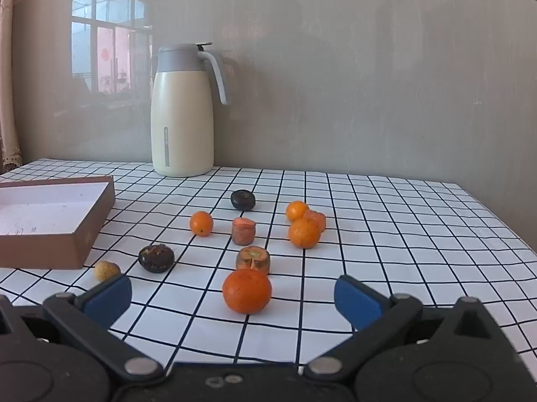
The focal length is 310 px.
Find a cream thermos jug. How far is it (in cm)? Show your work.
Position in the image: (181, 119)
Endpoints: (150, 109), (213, 109)
Size in pixels = 213 - 150 = 63 px
Physical size ≈ 12.8 cm
Depth = focal length * physical size / size in pixels = 310 * 12.8 / 63 = 63.0 cm
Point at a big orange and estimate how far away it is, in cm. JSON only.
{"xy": [246, 290], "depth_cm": 25.5}
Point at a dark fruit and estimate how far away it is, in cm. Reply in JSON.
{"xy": [156, 257], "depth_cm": 32.3}
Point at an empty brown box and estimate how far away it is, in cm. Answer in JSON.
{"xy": [32, 220], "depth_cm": 42.8}
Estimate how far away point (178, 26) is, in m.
0.627
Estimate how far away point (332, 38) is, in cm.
57.3
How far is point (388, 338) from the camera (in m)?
0.065
